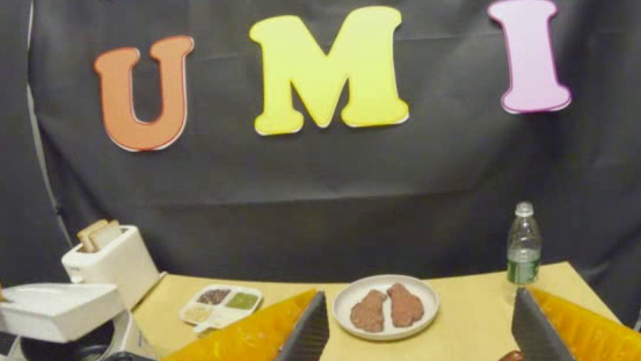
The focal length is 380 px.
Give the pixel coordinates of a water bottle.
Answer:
[523,248]

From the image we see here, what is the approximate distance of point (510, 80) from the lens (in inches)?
29.54

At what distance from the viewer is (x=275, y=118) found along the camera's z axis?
0.879 meters

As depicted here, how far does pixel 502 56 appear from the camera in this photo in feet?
2.446

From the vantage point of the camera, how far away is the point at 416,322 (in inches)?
24.20

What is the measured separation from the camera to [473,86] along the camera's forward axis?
77.2 cm

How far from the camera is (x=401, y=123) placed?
825mm

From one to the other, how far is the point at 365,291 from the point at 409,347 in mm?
196

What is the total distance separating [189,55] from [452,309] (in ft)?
2.868

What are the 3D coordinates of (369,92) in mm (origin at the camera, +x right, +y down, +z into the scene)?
(106, -226, 832)

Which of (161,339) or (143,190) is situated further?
(143,190)

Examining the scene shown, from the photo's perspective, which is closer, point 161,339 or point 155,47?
point 161,339

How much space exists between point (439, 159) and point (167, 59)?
2.401 ft

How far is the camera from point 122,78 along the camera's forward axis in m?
0.868

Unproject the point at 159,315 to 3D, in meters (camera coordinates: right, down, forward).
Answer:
(-0.380, 0.339, 0.741)

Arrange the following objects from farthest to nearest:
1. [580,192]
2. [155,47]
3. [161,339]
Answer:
[155,47]
[580,192]
[161,339]

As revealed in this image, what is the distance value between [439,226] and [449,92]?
0.355 m

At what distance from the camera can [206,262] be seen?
3.134 ft
